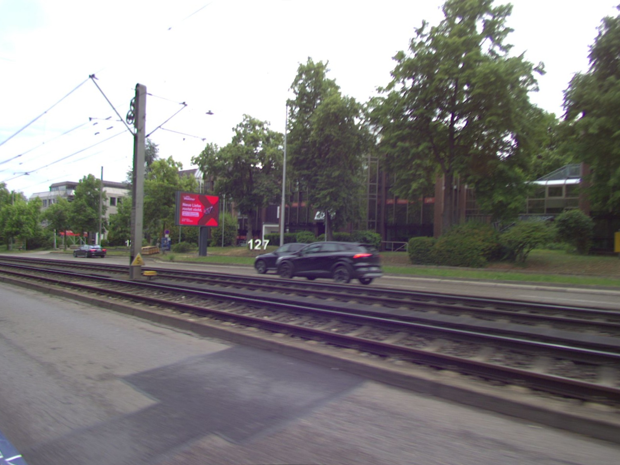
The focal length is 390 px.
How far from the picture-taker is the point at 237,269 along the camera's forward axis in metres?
26.3

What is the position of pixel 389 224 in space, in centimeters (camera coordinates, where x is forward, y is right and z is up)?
(3499, 703, 68)

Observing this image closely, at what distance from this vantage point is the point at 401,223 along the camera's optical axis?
34265mm

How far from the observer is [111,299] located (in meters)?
10.1

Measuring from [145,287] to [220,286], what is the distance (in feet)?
9.42

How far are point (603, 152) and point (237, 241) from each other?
40.1m

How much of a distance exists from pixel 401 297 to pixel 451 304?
132 centimetres

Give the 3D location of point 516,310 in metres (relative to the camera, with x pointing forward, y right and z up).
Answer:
(8.70, 4.48, -1.65)

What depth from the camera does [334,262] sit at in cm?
1379

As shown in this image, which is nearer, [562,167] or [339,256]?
[339,256]

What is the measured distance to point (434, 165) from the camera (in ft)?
92.9

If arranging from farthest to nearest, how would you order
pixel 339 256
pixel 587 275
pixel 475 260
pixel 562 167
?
pixel 562 167
pixel 475 260
pixel 587 275
pixel 339 256

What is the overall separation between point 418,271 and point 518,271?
5.25 meters

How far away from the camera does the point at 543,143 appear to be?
23570 mm

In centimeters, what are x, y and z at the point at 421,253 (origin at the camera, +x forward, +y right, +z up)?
(2316, 653, -116)

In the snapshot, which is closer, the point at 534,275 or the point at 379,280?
the point at 379,280

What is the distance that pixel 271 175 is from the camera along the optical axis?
109ft

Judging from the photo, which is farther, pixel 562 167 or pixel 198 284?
pixel 562 167

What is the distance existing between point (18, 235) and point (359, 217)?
202ft

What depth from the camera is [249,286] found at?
1347 cm

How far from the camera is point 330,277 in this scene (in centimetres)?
1384

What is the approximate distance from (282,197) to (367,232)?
24.9 feet

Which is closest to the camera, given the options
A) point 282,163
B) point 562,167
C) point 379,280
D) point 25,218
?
point 379,280
